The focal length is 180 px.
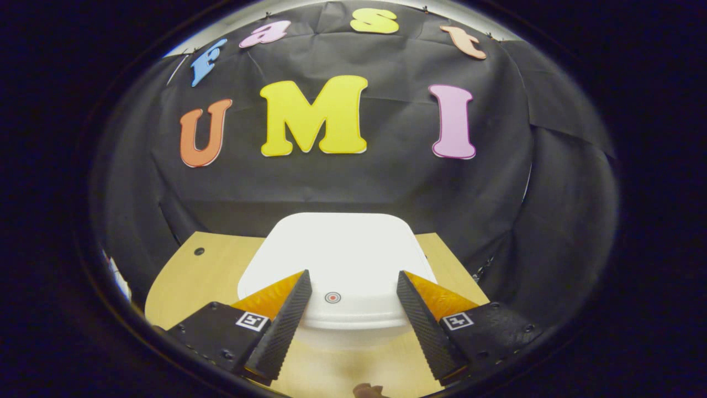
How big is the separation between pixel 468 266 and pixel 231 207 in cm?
114.3

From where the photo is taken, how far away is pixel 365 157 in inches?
20.84

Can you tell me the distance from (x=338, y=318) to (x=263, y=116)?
2.045 ft

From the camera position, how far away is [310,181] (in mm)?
560

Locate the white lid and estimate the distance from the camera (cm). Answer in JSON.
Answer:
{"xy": [337, 254], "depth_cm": 20.2}

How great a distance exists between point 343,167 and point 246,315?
0.52 meters

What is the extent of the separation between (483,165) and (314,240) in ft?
2.15

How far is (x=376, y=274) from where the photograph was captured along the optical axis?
174mm

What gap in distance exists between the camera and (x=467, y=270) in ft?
2.47

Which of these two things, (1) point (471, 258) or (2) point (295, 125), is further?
(1) point (471, 258)

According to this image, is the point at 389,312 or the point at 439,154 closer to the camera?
the point at 389,312

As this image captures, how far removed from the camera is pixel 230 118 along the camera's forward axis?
0.43m

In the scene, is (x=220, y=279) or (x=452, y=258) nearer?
(x=220, y=279)

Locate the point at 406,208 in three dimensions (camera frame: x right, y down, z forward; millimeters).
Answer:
(178, 13, 605)

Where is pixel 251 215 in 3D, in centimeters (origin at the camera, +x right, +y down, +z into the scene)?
(-40.1, 4.5, 59.6)

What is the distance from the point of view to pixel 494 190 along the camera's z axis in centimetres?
56.1

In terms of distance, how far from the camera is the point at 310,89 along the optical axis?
42.5 centimetres

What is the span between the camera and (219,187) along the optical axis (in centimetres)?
52.7
